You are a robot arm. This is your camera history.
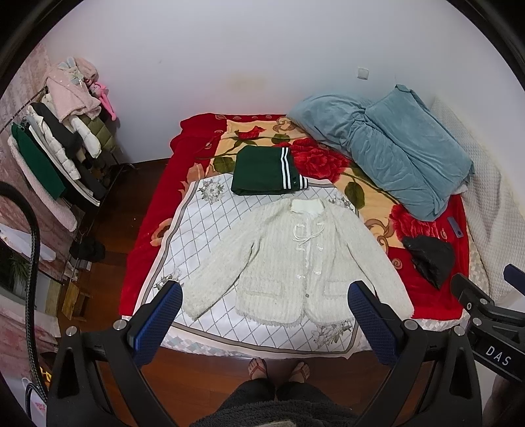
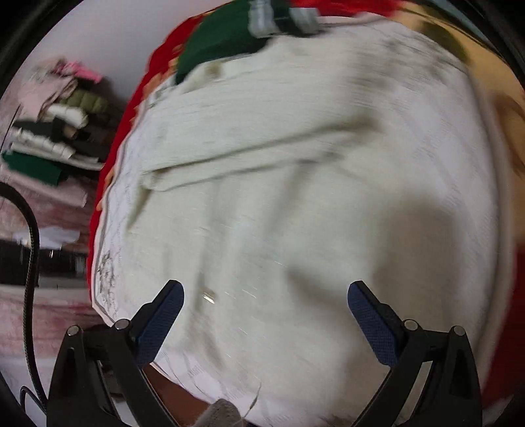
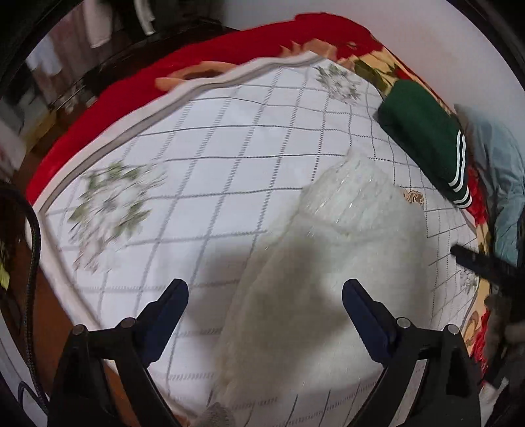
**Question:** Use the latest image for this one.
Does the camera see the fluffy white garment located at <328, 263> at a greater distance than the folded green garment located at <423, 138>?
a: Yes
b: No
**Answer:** b

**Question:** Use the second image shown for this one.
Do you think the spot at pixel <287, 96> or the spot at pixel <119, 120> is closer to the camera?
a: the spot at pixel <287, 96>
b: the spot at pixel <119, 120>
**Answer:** a

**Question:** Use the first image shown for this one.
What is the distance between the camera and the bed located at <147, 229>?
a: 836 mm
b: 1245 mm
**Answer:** a

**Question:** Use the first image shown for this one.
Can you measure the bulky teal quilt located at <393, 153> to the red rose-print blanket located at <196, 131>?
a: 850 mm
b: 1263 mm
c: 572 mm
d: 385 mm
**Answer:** b

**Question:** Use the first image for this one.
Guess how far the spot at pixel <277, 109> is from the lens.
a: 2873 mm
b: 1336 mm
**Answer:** b

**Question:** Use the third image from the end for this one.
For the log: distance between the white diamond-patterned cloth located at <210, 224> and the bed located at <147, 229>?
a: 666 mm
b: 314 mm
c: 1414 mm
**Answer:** b

